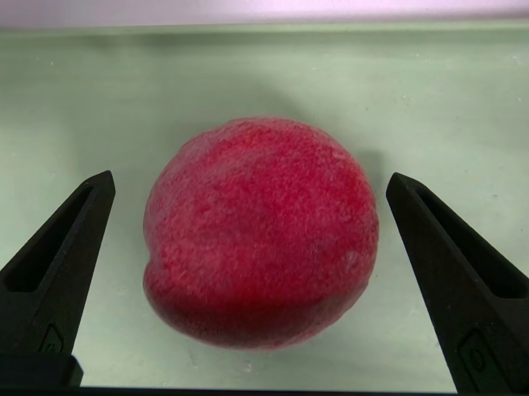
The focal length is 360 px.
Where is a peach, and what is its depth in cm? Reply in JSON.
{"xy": [261, 231], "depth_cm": 7.8}
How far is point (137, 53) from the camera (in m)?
0.15
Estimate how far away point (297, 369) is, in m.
0.16
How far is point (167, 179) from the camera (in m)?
0.09
